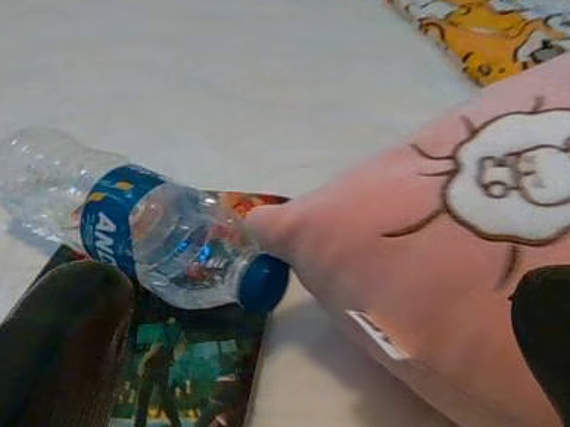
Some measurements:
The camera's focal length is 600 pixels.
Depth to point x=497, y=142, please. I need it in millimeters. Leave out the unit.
260
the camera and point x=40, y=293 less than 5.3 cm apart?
No.
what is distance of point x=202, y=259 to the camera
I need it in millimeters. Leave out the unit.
308
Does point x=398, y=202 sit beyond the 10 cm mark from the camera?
Yes.
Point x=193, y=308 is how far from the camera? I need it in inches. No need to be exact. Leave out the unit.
13
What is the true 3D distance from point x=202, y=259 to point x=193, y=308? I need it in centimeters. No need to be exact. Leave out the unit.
3
